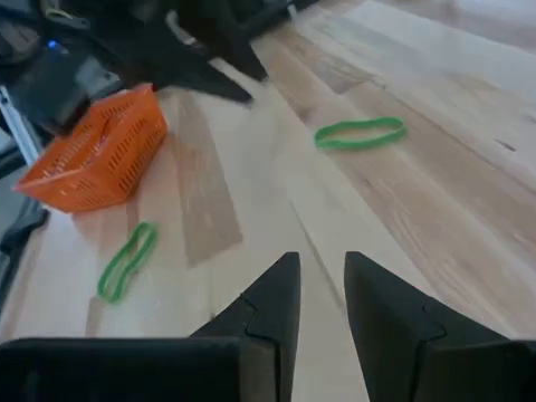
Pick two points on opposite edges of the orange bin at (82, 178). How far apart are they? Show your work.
Real span ≈ 15.8 cm
Edges: (52, 207), (156, 103)
Span in the image = √((156 − 52)² + (207 − 103)²) = 147 px
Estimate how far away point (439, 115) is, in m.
0.271
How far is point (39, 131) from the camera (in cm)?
52.5
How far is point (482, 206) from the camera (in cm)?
20.5
